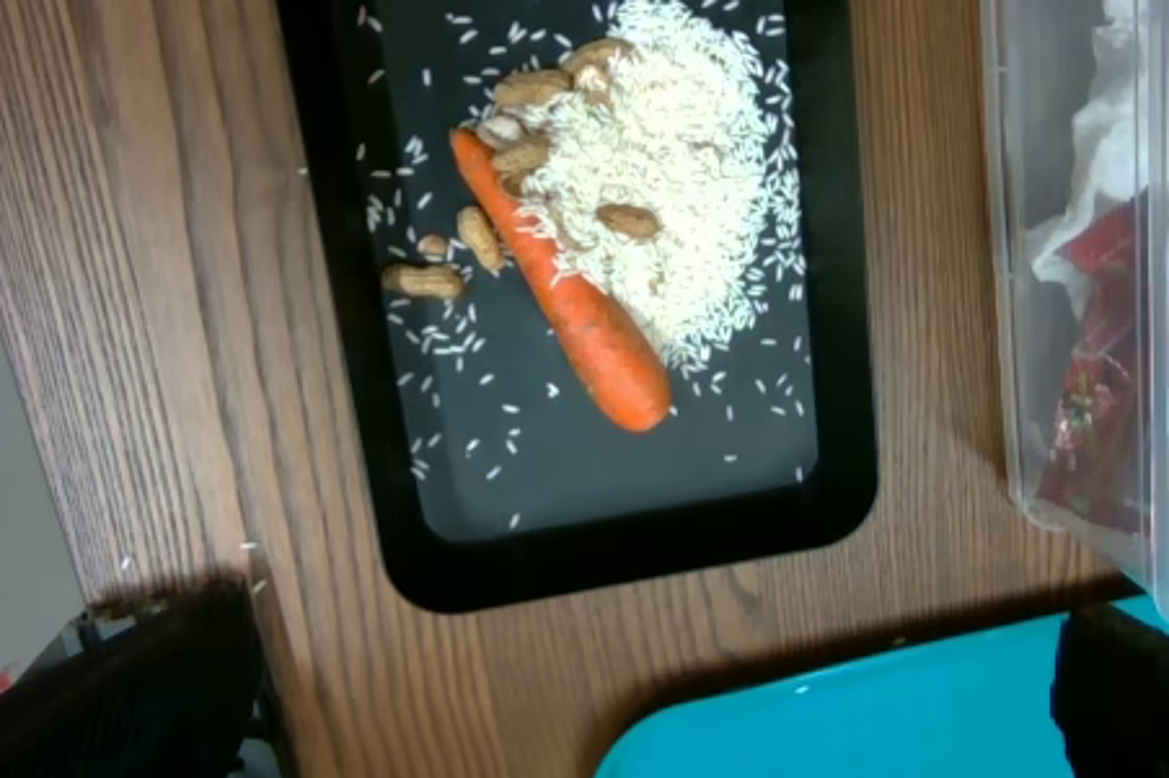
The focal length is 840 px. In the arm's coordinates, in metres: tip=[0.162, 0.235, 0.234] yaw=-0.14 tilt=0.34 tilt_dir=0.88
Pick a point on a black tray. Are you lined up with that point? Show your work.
Black tray: at (609, 507)
Spot straight below the gripper: (544, 325)
Error right in the picture ≈ 0.026 m
Error up in the picture ≈ -0.077 m
Picture right, in the arm's axes = (cos(yaw), sin(yaw)) = (cos(-0.14), sin(-0.14)) = (0.990, -0.140)
Picture up, in the arm's axes = (-sin(yaw), cos(yaw)) = (0.140, 0.990)
Move = error right × picture right + error up × picture up = 0.026 × (0.990, -0.140) + (-0.077) × (0.140, 0.990) = (0.015, -0.080) m
New position = tip + move = (0.162, 0.235) + (0.015, -0.080) = (0.177, 0.155) m
Length of the move = √(0.015² + (-0.080)²) = 0.081 m
Lined up (within 0.02 m)? 0.081 ≥ 0.02, so no
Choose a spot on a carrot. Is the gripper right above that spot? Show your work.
Carrot: at (619, 370)
Spot straight below the gripper: (544, 325)
Error right in the picture ≈ 0.026 m
Error up in the picture ≈ -0.014 m
Picture right, in the arm's axes = (cos(yaw), sin(yaw)) = (cos(-0.14), sin(-0.14)) = (0.990, -0.140)
Picture up, in the arm's axes = (-sin(yaw), cos(yaw)) = (0.140, 0.990)
Move = error right × picture right + error up × picture up = 0.026 × (0.990, -0.140) + (-0.014) × (0.140, 0.990) = (0.024, -0.018) m
New position = tip + move = (0.162, 0.235) + (0.024, -0.018) = (0.186, 0.217) m
Length of the move = √(0.024² + (-0.018)²) = 0.030 m
Lined up (within 0.02 m)? 0.030 ≥ 0.02, so no
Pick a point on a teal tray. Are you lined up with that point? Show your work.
Teal tray: at (919, 722)
Spot straight below the gripper: (544, 325)
Error right in the picture ≈ 0.174 m
Error up in the picture ≈ -0.193 m
Picture right, in the arm's axes = (cos(yaw), sin(yaw)) = (cos(-0.14), sin(-0.14)) = (0.990, -0.140)
Picture up, in the arm's axes = (-sin(yaw), cos(yaw)) = (0.140, 0.990)
Move = error right × picture right + error up × picture up = 0.174 × (0.990, -0.140) + (-0.193) × (0.140, 0.990) = (0.145, -0.215) m
New position = tip + move = (0.162, 0.235) + (0.145, -0.215) = (0.307, 0.020) m
Length of the move = √(0.145² + (-0.215)²) = 0.259 m
Lined up (within 0.02 m)? 0.259 ≥ 0.02, so no
